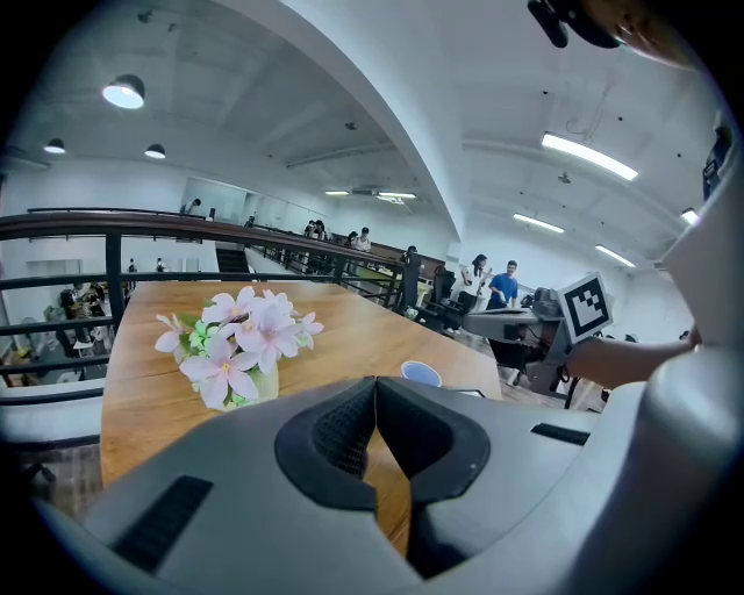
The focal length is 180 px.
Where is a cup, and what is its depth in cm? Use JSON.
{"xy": [420, 372], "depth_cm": 31.7}
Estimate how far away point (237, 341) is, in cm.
13.8
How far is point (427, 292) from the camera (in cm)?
256.2
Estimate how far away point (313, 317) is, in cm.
32.8
